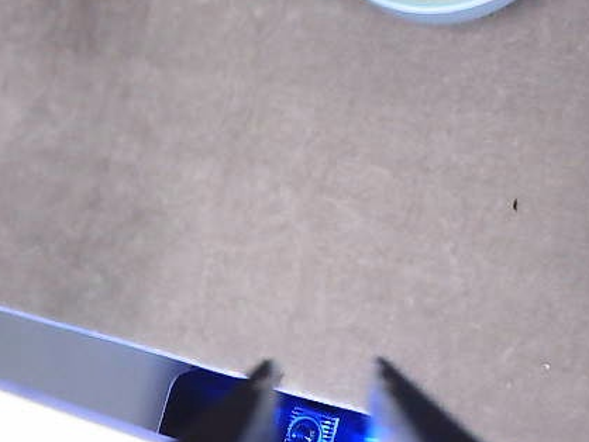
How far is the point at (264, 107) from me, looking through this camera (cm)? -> 39.1 cm or so.
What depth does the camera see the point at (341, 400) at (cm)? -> It's 34.9 cm away.
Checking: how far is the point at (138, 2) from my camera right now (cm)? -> I'd estimate 42.9 cm.
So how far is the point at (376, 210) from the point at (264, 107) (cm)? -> That's roughly 9.6 cm.
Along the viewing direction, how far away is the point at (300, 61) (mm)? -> Somewhere near 388 mm.
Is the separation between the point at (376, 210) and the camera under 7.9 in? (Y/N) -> N.
